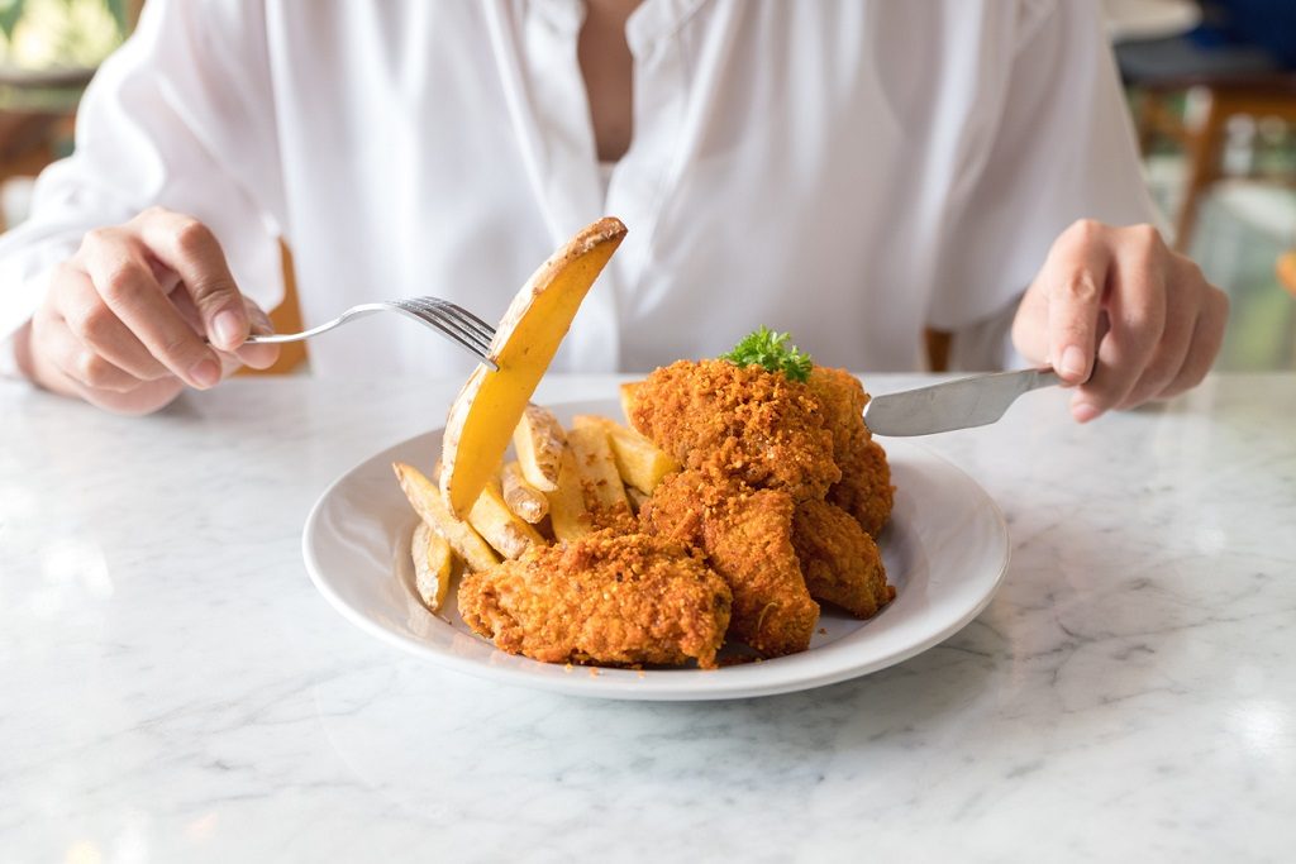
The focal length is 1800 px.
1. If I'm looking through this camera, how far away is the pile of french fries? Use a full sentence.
The pile of french fries has a depth from the camera of 0.665 metres.
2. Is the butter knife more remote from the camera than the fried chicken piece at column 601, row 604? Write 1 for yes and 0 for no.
1
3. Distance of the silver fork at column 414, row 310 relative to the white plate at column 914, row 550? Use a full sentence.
The estimated distance from the silver fork at column 414, row 310 to the white plate at column 914, row 550 is 0.213 metres.
